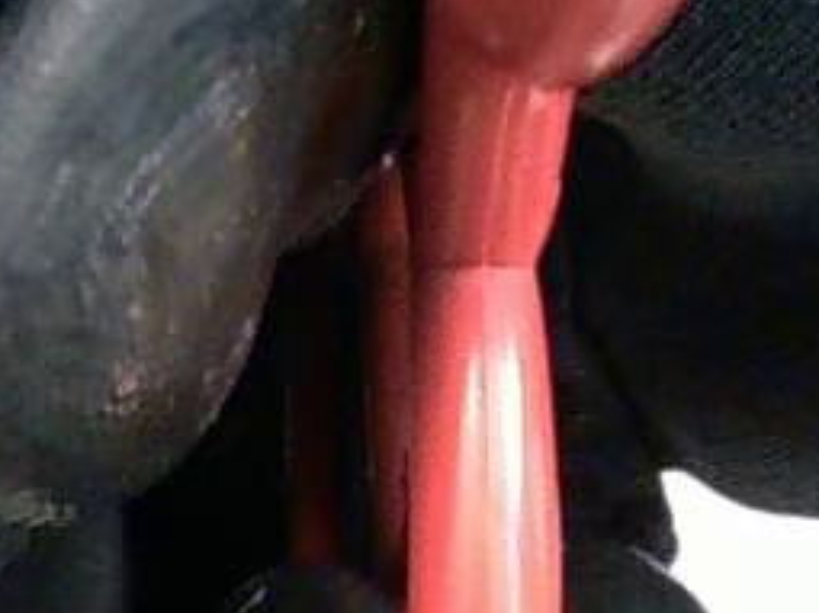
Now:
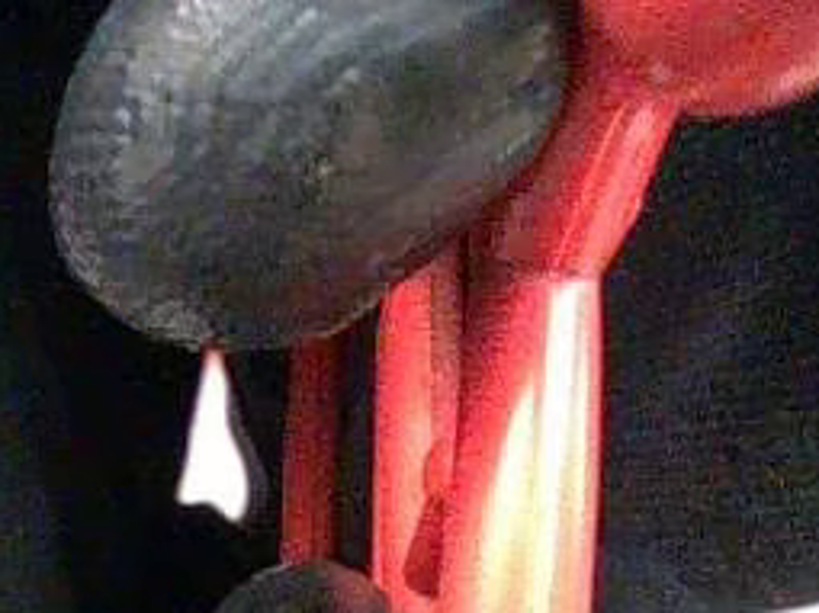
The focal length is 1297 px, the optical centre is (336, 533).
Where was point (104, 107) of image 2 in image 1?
moved
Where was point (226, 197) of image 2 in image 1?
moved
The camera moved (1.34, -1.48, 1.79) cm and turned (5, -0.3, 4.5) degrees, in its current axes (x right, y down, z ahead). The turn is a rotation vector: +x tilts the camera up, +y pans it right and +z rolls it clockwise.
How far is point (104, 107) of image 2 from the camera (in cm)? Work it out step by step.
Match in image 1: it moved, so can't triangulate
Depth by eye ≈ 5.8 cm
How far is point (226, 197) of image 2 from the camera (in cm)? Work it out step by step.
Match in image 1: it moved, so can't triangulate
Depth by eye ≈ 5.8 cm
